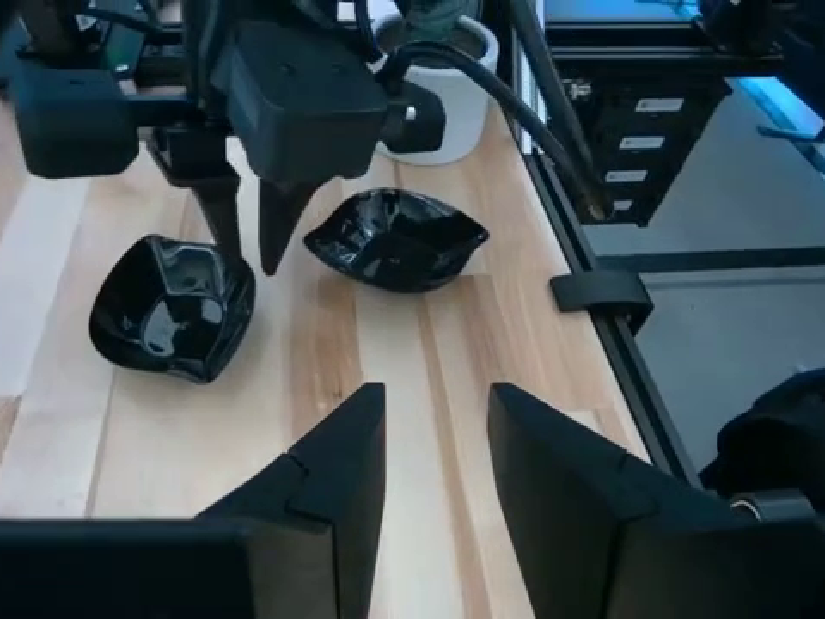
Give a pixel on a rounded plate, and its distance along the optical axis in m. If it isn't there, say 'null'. 172,310, 0.307m
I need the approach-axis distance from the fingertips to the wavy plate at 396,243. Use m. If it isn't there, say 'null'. 0.239m
